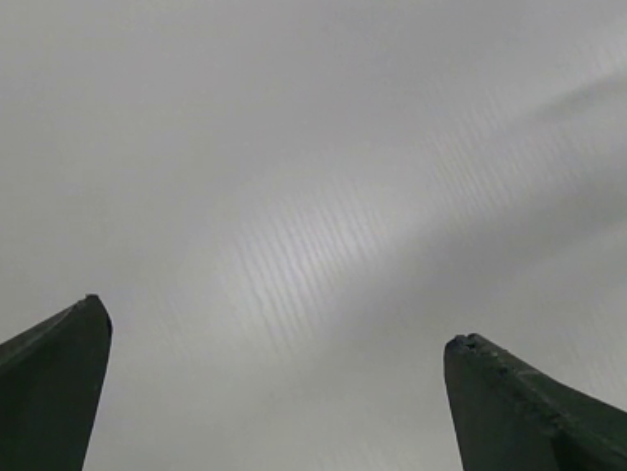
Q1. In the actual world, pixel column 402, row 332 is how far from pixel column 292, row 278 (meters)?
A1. 0.068 m

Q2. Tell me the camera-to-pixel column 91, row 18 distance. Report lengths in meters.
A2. 0.383 m

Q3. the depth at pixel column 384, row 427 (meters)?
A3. 0.351 m

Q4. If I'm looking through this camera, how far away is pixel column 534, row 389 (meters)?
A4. 0.103 m

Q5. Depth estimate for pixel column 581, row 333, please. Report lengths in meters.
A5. 0.337 m

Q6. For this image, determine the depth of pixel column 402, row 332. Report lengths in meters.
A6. 0.351 m

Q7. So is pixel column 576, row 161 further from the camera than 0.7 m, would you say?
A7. nope

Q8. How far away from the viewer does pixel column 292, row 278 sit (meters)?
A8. 0.361 m

